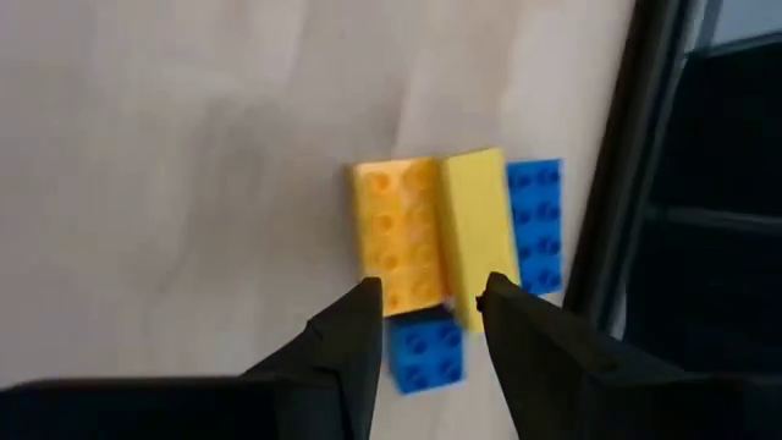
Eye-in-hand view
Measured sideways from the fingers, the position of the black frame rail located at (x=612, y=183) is 10.0 centimeters right.
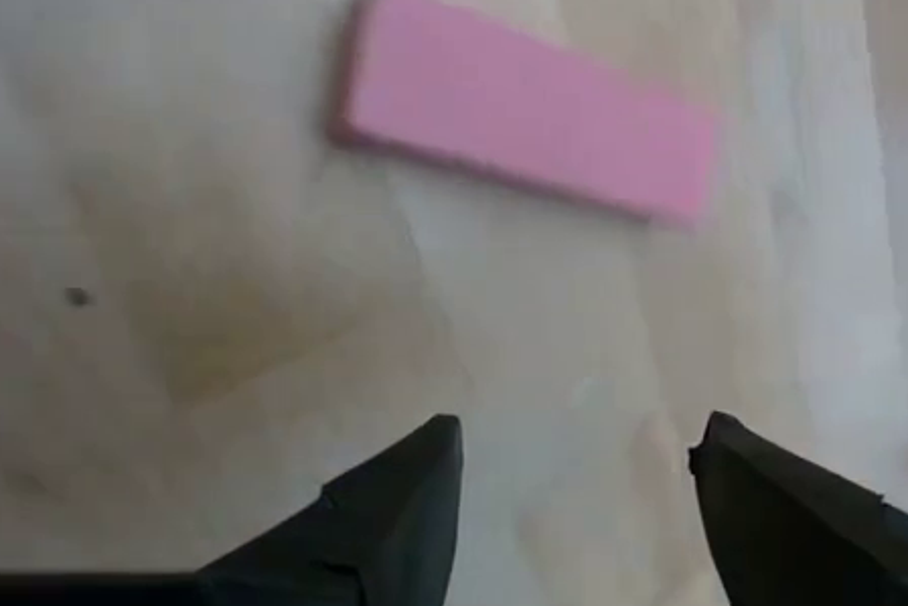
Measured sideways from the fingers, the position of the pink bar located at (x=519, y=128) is 1.1 centimeters left.
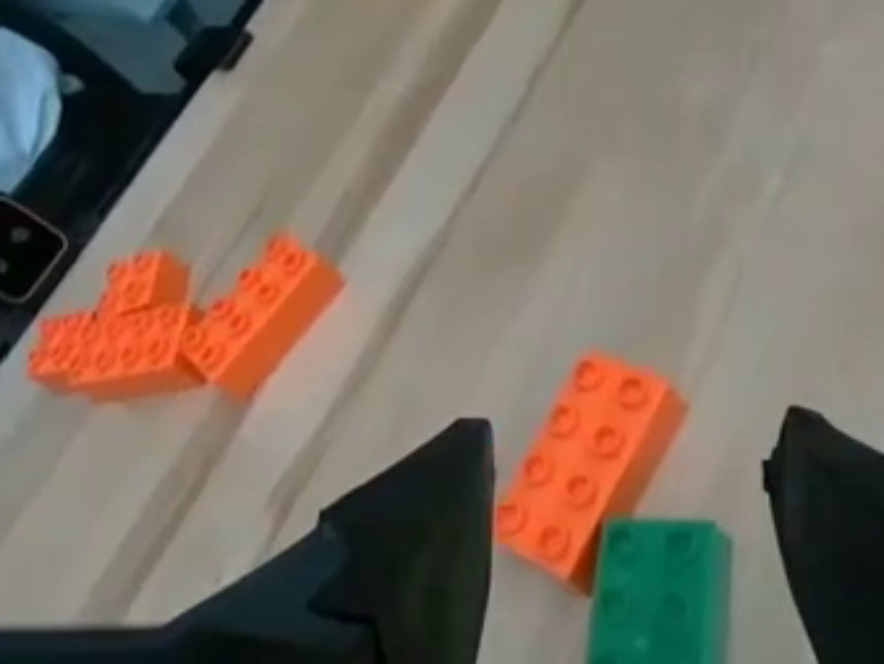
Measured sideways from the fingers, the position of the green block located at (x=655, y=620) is 1.5 centimeters right.
